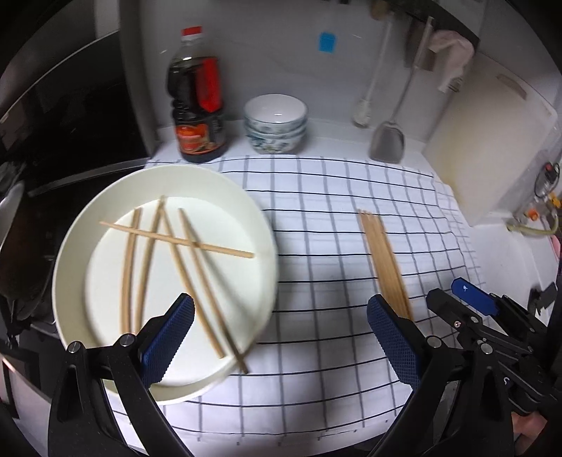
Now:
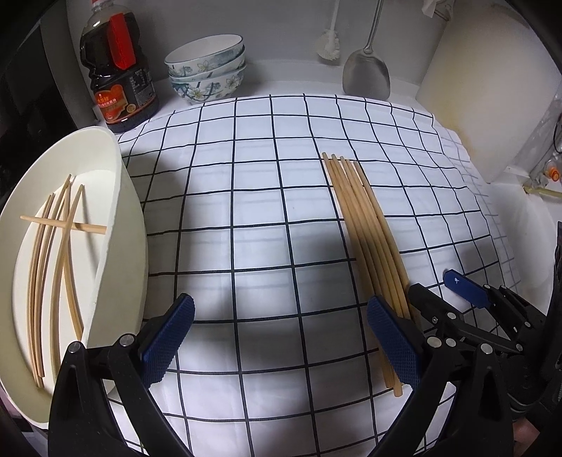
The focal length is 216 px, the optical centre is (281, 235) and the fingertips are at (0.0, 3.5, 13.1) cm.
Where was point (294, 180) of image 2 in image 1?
[342, 228]
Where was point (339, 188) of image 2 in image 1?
[368, 234]
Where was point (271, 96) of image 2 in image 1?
[323, 158]
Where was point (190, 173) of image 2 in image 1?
[272, 215]
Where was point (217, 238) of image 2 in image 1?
[297, 261]
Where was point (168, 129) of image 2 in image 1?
[247, 174]
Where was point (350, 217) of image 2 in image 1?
[374, 253]
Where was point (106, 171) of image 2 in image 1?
[205, 202]
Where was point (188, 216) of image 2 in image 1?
[277, 245]
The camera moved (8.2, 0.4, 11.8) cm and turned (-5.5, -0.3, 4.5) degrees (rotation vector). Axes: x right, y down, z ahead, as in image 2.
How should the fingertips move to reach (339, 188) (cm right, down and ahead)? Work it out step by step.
Same point in image 1: (368, 234)
Lens distortion: too large to triangulate
Depth ≈ 20.4 cm
Right of the camera ≈ 5.8 cm
Down from the camera ≈ -4.6 cm
From the fingertips = (right, down, depth) - fingertips = (5.8, -4.6, 20.4) - (0.0, 3.5, 13.1) = (5.8, -8.1, 7.3) cm
Would the fingertips close on that exact spot? no
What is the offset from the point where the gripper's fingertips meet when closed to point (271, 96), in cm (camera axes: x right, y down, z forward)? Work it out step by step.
Same point in image 1: (323, 158)
Lens distortion: too large to triangulate
Depth ≈ 25.1 cm
Right of the camera ≈ -1.3 cm
Down from the camera ≈ -19.1 cm
From the fingertips = (right, down, depth) - fingertips = (-1.3, -19.1, 25.1) - (0.0, 3.5, 13.1) = (-1.3, -22.6, 12.0) cm
Would the fingertips close on that exact spot? no
